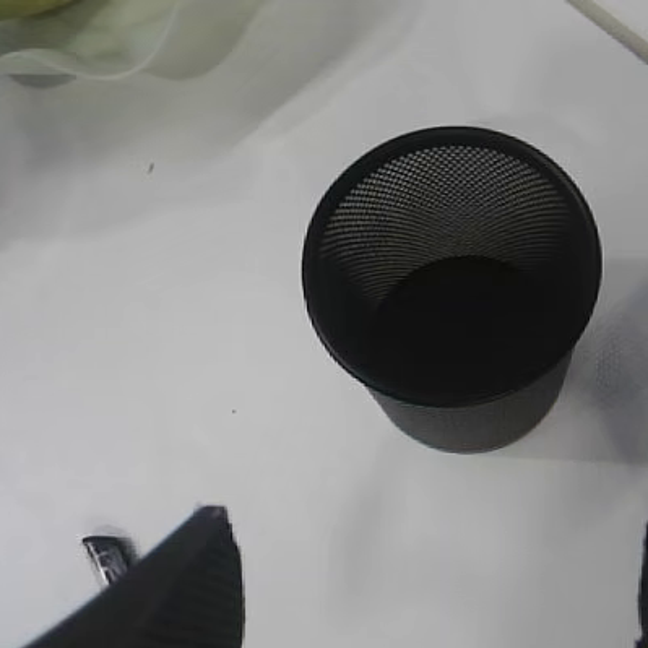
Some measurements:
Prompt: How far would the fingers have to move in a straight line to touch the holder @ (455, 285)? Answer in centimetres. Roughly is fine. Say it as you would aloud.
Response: twenty-one centimetres

